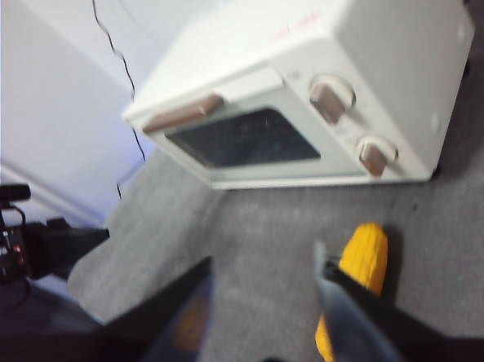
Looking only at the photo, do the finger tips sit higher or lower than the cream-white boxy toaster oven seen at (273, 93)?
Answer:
lower
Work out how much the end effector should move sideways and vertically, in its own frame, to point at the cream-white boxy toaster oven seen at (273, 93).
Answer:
right: 0.5 centimeters; up: 3.9 centimeters
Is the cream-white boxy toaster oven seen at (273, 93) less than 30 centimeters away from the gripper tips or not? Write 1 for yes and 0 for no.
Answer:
1
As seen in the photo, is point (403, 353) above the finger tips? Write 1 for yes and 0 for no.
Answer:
0
